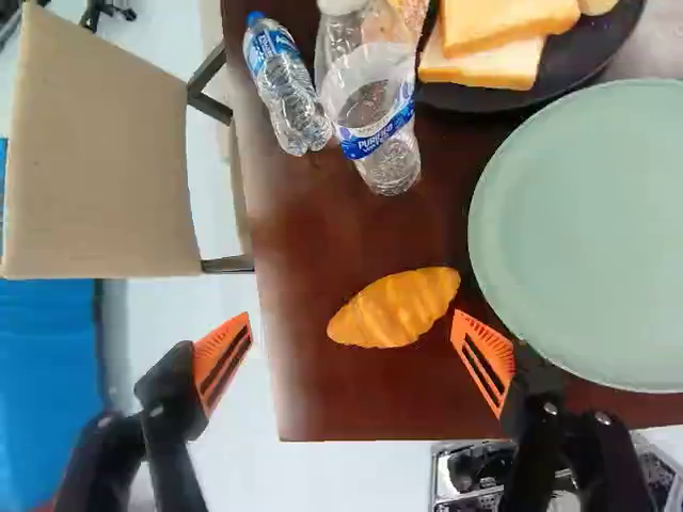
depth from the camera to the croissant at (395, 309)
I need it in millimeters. Depth: 228 millimeters.
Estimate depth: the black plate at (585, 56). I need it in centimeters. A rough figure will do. The camera is 22 centimeters from the black plate at (585, 56).
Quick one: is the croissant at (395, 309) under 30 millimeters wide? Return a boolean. False
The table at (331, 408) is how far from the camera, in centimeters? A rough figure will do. 28 centimeters, roughly.
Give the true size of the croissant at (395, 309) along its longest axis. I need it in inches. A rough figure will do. Somewhere around 5 inches.
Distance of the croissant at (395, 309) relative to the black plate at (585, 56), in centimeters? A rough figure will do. approx 29 centimeters
